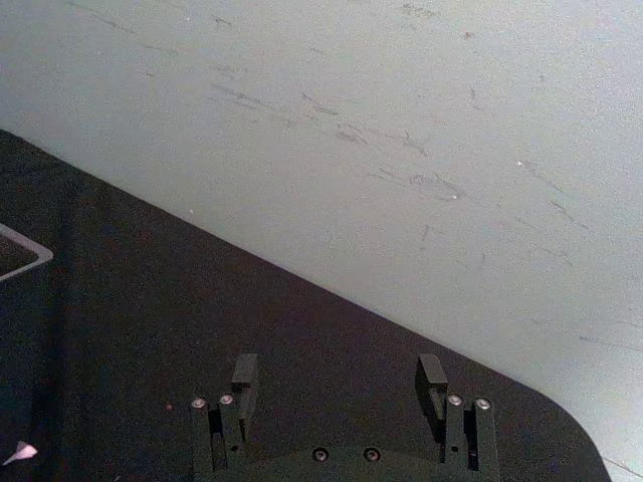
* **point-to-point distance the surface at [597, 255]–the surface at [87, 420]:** 43.1 cm
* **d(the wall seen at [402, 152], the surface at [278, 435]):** 26.9 cm
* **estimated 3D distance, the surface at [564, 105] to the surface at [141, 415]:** 40.1 cm
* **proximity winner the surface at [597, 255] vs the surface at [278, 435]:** the surface at [278, 435]
